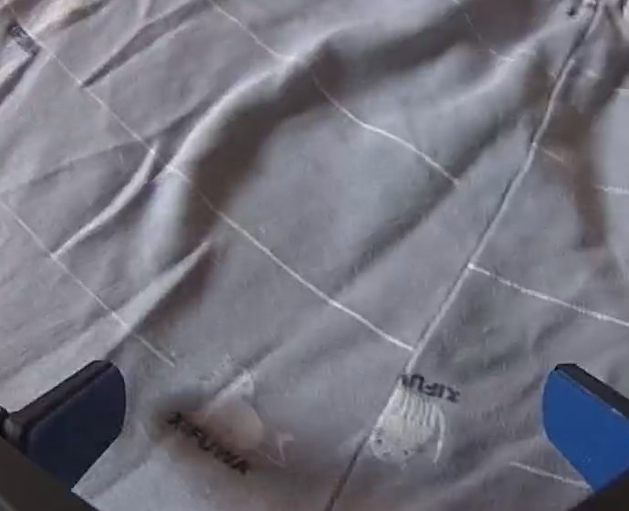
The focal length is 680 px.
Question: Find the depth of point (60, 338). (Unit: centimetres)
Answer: 16.4

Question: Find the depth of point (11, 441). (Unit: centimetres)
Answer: 9.4

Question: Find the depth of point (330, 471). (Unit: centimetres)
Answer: 16.0

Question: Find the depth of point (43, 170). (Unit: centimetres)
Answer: 17.8

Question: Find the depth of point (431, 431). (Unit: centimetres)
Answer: 16.3

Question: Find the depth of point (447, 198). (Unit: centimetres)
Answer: 18.9

